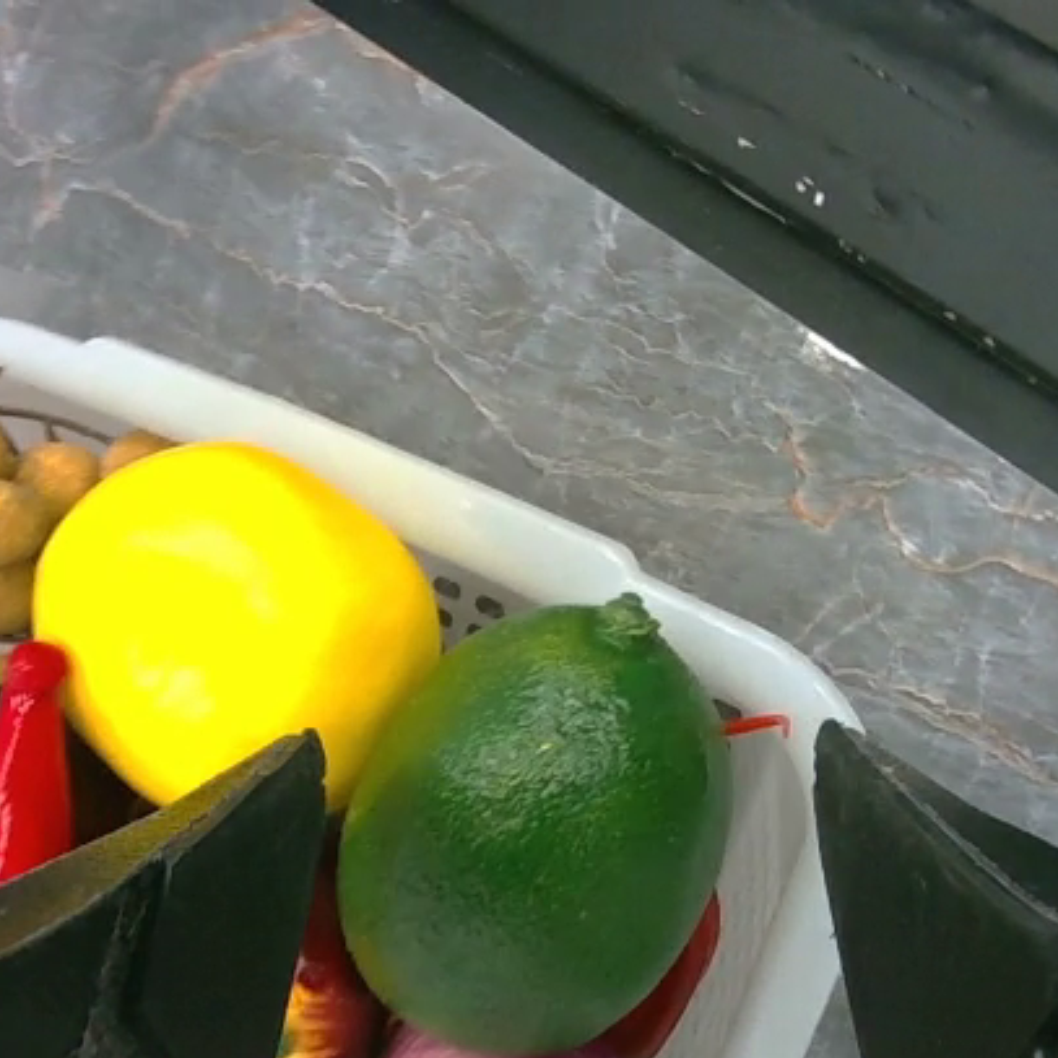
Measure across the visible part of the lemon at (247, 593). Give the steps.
True size ~ 6.5 cm
Edge pixels: (128, 780), (319, 480)
Size in pixels = sqrt((319 - 128)**2 + (780 - 480)**2) = 356 px
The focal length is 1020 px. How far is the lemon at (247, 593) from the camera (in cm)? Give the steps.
Depth = focal length * true size / size in pixels = 1020 * 6.5 / 356 = 18.6 cm
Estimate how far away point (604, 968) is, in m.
0.161
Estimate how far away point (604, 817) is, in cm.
15.4
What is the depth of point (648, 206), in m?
0.286
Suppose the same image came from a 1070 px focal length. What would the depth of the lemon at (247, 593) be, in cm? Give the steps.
Depth = focal length * true size / size in pixels = 1070 * 6.5 / 356 = 19.5 cm
